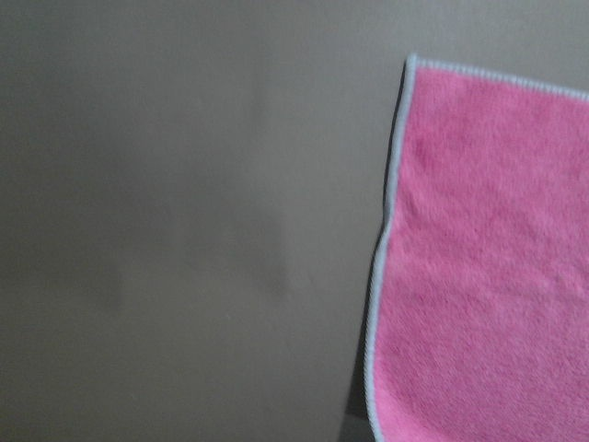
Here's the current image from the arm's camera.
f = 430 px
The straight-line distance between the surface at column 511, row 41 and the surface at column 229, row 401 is 28.0 cm.
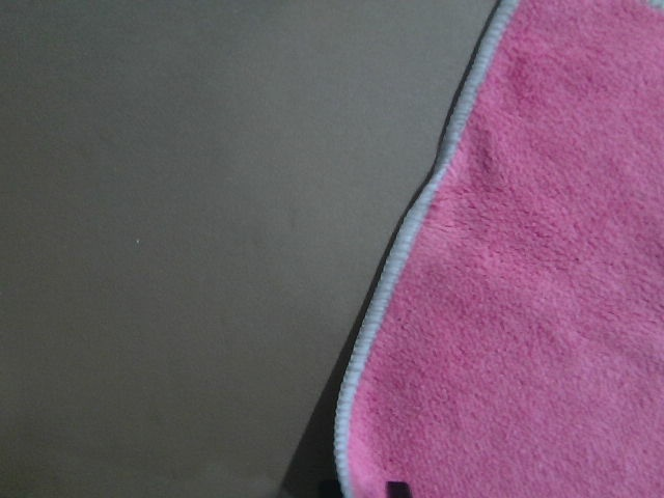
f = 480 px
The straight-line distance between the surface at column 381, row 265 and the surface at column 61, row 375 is 11.4 cm.
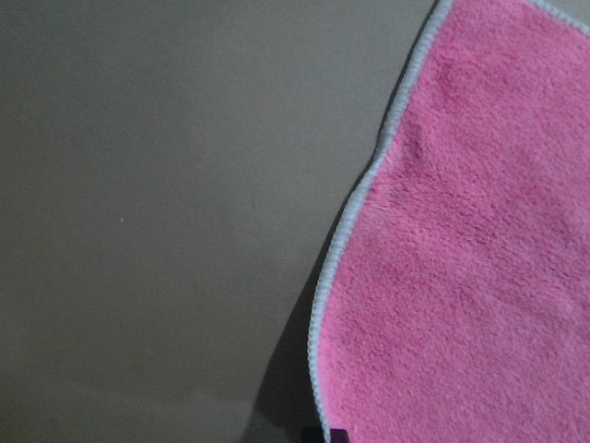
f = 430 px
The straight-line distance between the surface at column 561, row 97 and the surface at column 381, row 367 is 14.9 cm.
